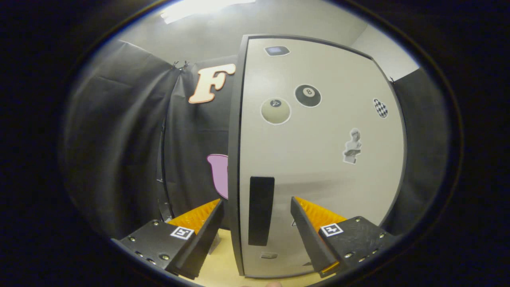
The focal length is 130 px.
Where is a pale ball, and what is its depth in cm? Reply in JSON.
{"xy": [275, 111], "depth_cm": 18.6}
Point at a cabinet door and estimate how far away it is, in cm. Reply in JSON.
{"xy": [318, 159], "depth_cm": 17.7}
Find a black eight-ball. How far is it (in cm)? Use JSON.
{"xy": [307, 95], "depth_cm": 18.1}
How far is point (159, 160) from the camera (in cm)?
69.3
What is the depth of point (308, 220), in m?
0.090
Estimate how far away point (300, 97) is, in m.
0.183
